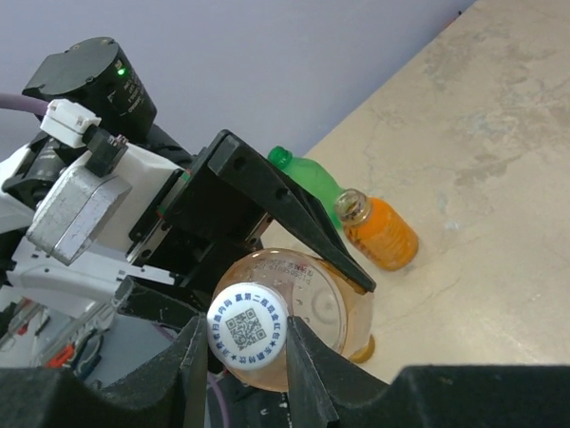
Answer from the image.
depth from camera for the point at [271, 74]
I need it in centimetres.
It's 69.8 centimetres away.
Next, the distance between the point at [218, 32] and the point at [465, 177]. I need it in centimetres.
Somewhere around 41.8 centimetres.
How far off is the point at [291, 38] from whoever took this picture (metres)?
It's about 0.674 metres away.
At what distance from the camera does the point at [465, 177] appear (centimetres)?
About 52.6 centimetres.
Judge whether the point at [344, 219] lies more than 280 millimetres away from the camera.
Yes
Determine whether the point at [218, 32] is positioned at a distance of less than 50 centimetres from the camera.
No
